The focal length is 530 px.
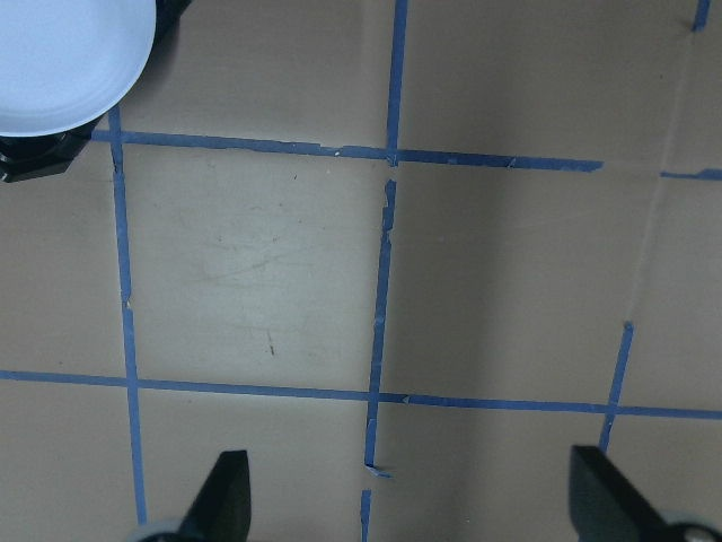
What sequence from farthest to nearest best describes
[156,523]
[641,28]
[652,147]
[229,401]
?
[156,523]
[229,401]
[652,147]
[641,28]

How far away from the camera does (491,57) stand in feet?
1.414

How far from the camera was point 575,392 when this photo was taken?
53.9cm

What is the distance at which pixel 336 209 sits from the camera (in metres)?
0.476

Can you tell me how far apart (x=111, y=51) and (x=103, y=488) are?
45.5 centimetres

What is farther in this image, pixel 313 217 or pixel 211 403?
pixel 211 403

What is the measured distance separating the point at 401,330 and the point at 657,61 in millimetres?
319

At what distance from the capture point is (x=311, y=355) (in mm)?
524

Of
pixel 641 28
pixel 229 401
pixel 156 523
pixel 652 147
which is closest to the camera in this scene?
pixel 641 28

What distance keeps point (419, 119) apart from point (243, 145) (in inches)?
6.02

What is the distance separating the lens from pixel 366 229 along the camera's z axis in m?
0.482

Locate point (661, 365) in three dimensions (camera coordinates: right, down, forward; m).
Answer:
(0.292, 0.096, 0.529)

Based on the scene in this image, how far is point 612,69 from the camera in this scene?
0.432 metres

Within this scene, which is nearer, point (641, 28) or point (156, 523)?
point (641, 28)

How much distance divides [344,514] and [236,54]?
48.3cm

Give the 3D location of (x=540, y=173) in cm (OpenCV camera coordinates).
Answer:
(15.0, -8.5, 46.3)

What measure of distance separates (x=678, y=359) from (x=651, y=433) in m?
0.088

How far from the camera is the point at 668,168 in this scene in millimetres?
460

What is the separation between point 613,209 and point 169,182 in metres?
0.396

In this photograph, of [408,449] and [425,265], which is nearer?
[425,265]

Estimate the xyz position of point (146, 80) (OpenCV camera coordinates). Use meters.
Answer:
(-0.187, -0.157, 0.438)

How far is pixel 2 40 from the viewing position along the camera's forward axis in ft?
1.352

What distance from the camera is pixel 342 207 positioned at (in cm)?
47.5
